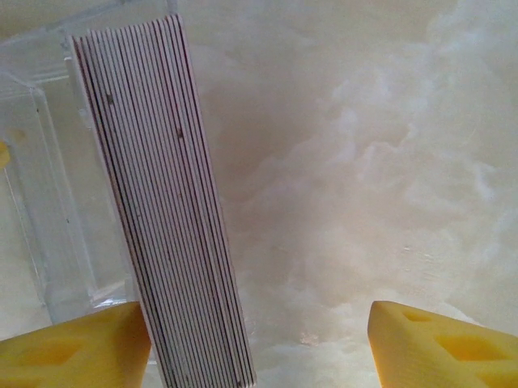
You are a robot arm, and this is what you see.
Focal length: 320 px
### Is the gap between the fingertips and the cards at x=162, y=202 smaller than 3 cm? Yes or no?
no

